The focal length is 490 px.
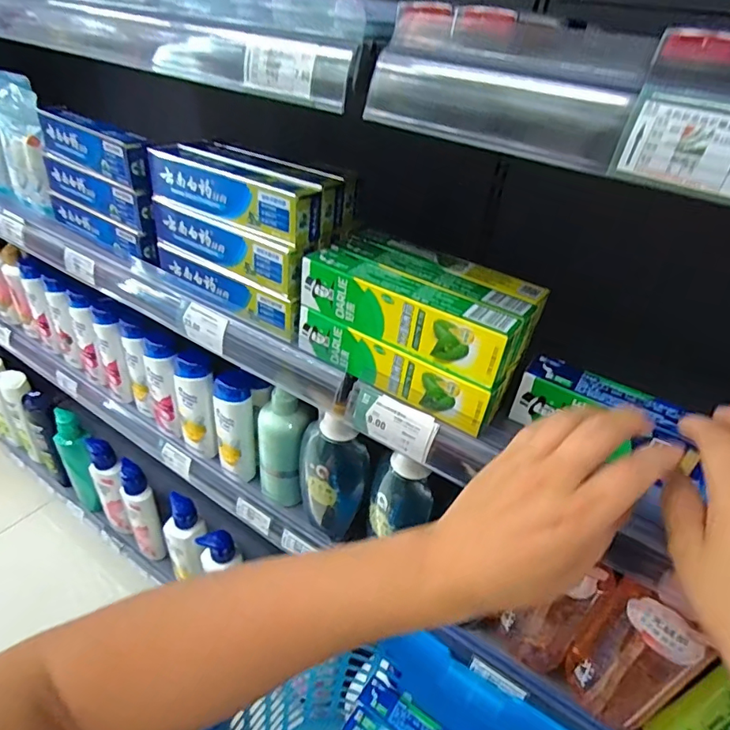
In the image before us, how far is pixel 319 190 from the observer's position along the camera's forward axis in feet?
1.368

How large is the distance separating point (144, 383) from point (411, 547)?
22.39 inches

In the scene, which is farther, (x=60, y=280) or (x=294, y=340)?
(x=60, y=280)

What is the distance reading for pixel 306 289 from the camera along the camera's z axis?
427 millimetres

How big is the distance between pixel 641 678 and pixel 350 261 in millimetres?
448

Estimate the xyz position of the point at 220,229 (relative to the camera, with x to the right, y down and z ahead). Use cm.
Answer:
(-13.4, -12.6, 45.3)

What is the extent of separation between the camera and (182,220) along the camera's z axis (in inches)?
18.67

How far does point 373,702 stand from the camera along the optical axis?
553 mm

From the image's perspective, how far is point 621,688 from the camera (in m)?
0.457

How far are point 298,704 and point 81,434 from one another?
0.573 metres

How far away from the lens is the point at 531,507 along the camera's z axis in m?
0.263

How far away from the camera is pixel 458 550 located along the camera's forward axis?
10.55 inches

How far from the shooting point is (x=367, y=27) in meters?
0.285

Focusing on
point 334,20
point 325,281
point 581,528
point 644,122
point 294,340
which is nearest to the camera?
point 644,122

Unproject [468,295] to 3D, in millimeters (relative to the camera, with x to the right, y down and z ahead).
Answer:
(82, -56, 391)

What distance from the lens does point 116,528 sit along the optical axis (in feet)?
3.022

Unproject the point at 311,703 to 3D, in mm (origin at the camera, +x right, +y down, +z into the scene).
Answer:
(-69, 436, 630)

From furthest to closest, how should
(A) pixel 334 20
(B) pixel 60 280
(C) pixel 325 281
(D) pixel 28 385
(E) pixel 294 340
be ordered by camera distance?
(D) pixel 28 385
(B) pixel 60 280
(E) pixel 294 340
(C) pixel 325 281
(A) pixel 334 20

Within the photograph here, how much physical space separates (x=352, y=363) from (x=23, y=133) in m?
0.482

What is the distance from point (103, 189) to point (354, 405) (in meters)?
0.357

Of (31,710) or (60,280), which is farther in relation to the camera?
(60,280)

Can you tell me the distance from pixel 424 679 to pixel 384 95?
0.580 m

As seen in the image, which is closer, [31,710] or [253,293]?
[31,710]
